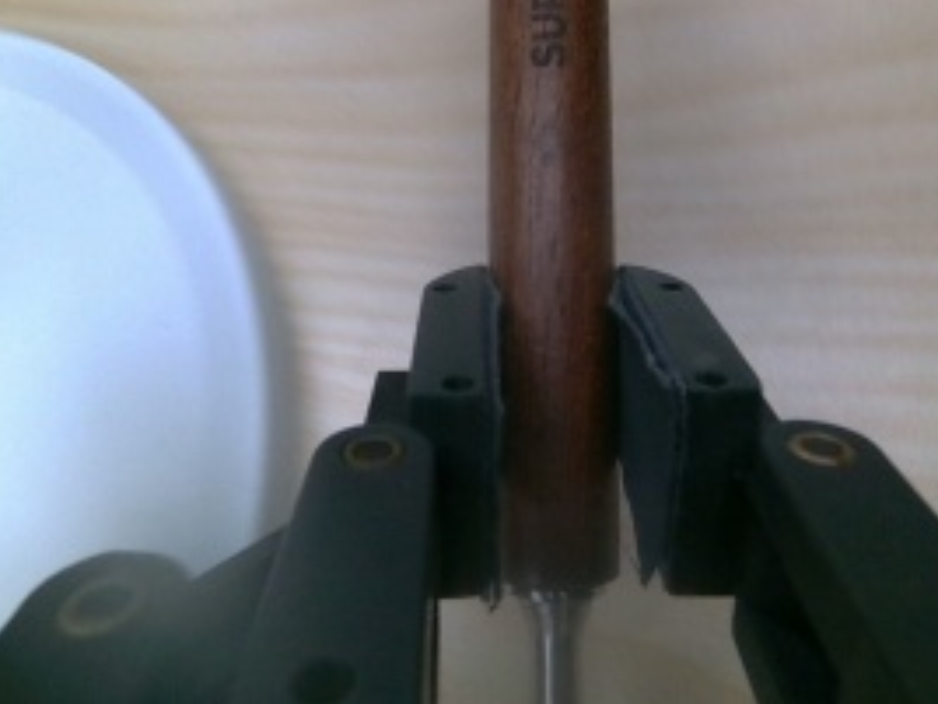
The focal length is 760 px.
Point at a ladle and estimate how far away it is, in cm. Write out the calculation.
Pixel: (551, 218)
Edge pixels: (502, 287), (607, 286)
Size in the image = √((607 - 502)² + (287 - 286)²) = 105 px
Physical size ≈ 1.3 cm
Depth = focal length · physical size / size in the image = 760 · 1.3 / 105 = 9.4 cm
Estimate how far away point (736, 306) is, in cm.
14.0
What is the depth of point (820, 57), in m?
0.152
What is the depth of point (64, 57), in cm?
16.6
